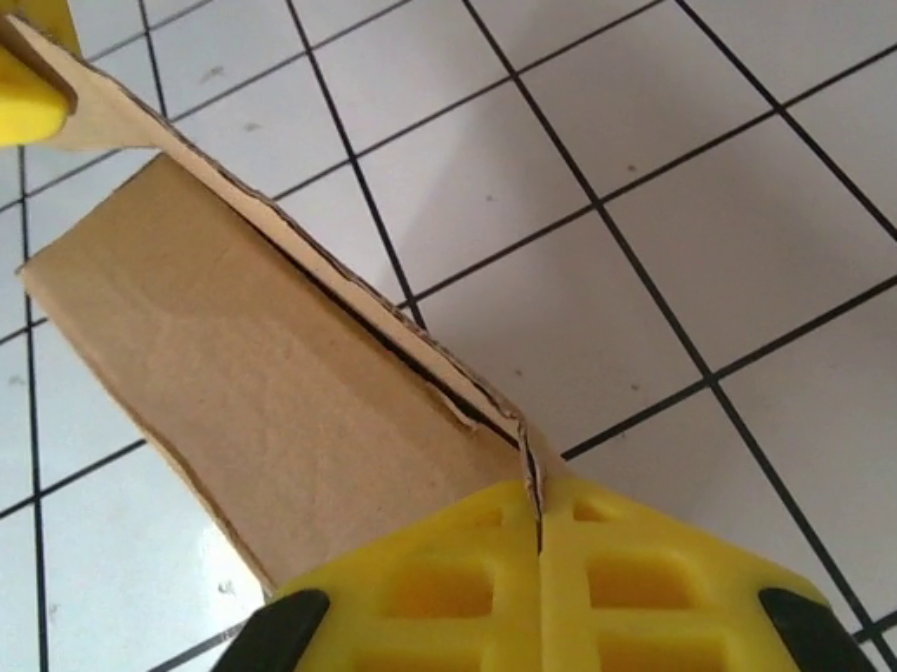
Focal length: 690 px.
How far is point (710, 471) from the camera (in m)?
0.26
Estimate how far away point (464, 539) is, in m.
0.07
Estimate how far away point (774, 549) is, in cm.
24.5
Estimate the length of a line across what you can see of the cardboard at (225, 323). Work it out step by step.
True size ~ 5.5 cm
Edges: (140, 427), (302, 232)
Size in the image = sqrt((302 - 140)**2 + (427 - 232)**2) = 254 px
